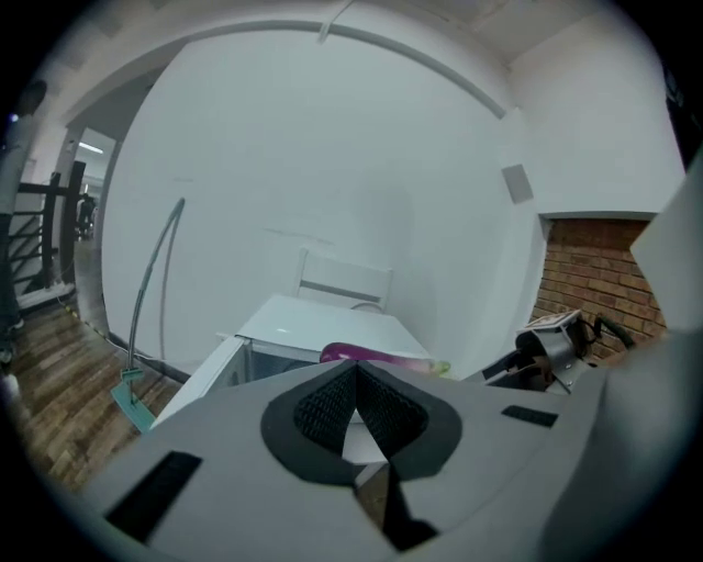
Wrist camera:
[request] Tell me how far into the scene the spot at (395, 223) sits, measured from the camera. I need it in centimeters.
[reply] about 63 cm
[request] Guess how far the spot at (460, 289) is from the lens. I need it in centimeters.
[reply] about 74 cm
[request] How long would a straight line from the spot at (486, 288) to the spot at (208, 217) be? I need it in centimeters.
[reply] about 136 cm
